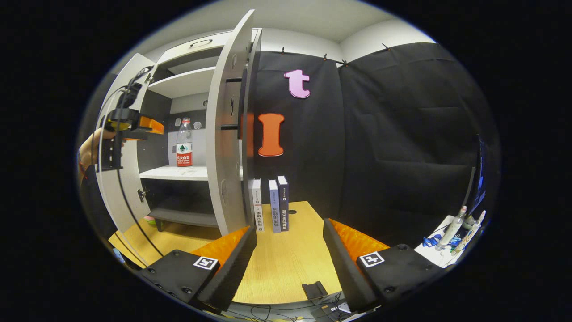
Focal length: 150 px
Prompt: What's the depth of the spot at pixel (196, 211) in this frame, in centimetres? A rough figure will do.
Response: About 48 centimetres.

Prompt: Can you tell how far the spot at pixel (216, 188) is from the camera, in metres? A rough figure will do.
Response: About 0.18 metres.

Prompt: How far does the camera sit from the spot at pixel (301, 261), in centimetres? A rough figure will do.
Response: About 38 centimetres.

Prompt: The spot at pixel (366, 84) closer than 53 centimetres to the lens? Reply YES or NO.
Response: NO.

